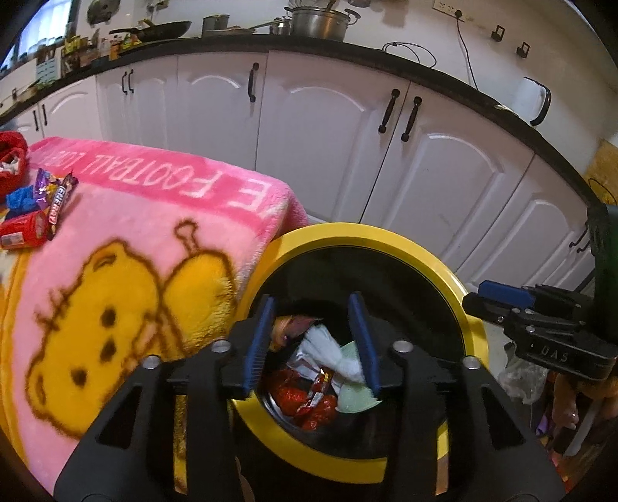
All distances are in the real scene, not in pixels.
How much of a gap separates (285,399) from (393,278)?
24.9 centimetres

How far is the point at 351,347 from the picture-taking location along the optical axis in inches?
14.58

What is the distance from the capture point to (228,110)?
65.6 cm

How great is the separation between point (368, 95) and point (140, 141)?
3.600 feet

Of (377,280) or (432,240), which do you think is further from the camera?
(432,240)

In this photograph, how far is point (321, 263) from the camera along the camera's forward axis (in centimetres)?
28.8

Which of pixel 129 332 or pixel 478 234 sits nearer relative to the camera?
pixel 129 332

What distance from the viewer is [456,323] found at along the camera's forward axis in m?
0.231

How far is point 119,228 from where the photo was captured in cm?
15.6

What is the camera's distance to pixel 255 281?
8.37 inches

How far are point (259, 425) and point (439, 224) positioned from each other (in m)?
0.701

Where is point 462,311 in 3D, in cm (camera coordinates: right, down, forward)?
(17.7, 7.6, 22.5)

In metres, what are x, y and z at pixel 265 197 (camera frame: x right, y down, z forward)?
(-0.041, -0.046, 0.220)

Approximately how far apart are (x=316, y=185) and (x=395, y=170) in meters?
0.250

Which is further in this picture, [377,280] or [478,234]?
[478,234]

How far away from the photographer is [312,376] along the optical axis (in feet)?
1.168

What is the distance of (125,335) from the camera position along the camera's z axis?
0.335 feet

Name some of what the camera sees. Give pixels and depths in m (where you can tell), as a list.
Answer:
- red can (25, 233)
- pink blanket (128, 251): 0.143 m
- red bag (12, 162)
- blue wrapper (21, 199)
- white tissue (328, 351): 0.329 m
- yellow-rimmed black trash bin (412, 302): 0.290 m
